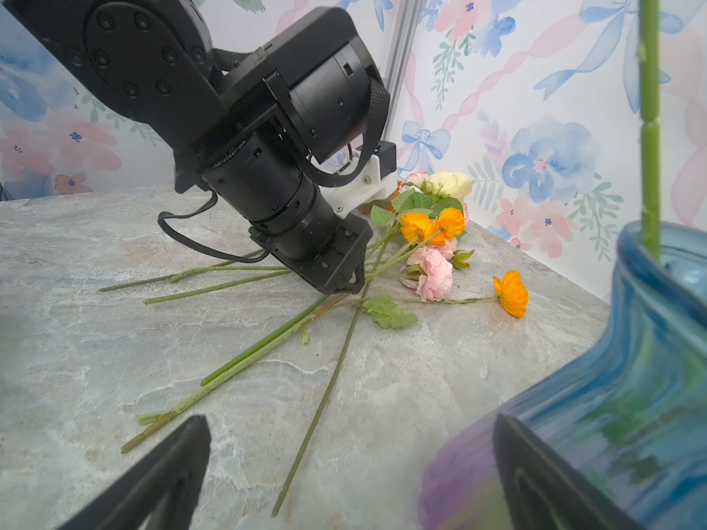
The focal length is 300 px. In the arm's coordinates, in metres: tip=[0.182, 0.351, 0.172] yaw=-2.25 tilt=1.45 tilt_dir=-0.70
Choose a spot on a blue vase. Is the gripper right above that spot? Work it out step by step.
Blue vase: pixel (673, 414)
Going straight down, the gripper lands: below the image
Offset right in the image ~ 0.096 m
Offset up in the image ~ 0.000 m
Image right, in the arm's axes = (cos(yaw), sin(yaw)) = (cos(-2.25), sin(-2.25)) = (-0.628, -0.778)
Image up, in the arm's axes = (-sin(yaw), cos(yaw)) = (0.778, -0.628)
Move = offset right * image right + offset up * image up = 0.096 * (-0.628, -0.778) + 0.000 * (0.778, -0.628) = (-0.060, -0.075) m
New position = tip + move = (0.182, 0.351) + (-0.060, -0.075) = (0.122, 0.276) m
Length of the move = sqrt((-0.060)**2 + (-0.075)**2) = 0.096 m
Lined up (within 0.02 m)? 0.096 >= 0.02, so no
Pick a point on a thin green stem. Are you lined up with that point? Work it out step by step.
Thin green stem: pixel (259, 278)
Going straight down, the gripper lands: below the image
Offset right in the image ~ -0.082 m
Offset up in the image ~ 0.248 m
Image right, in the arm's axes = (cos(yaw), sin(yaw)) = (cos(-2.25), sin(-2.25)) = (-0.628, -0.778)
Image up, in the arm's axes = (-sin(yaw), cos(yaw)) = (0.778, -0.628)
Move = offset right * image right + offset up * image up = -0.082 * (-0.628, -0.778) + 0.248 * (0.778, -0.628) = (0.244, -0.092) m
New position = tip + move = (0.182, 0.351) + (0.244, -0.092) = (0.426, 0.259) m
Length of the move = sqrt(0.244**2 + (-0.092)**2) = 0.261 m
Lined up (within 0.02 m)? 0.261 >= 0.02, so no
